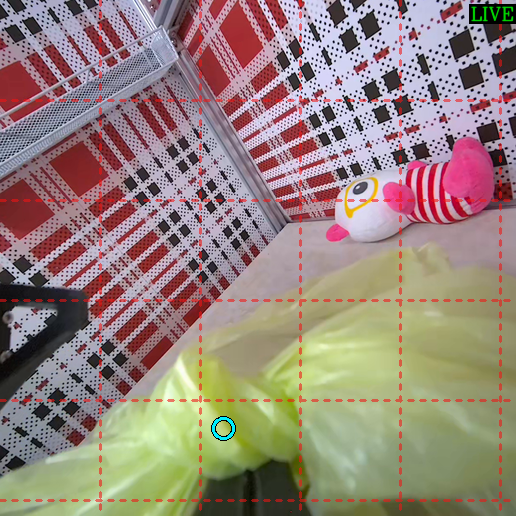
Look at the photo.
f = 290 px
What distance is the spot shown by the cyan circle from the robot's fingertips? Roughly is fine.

roughly 0.03 metres

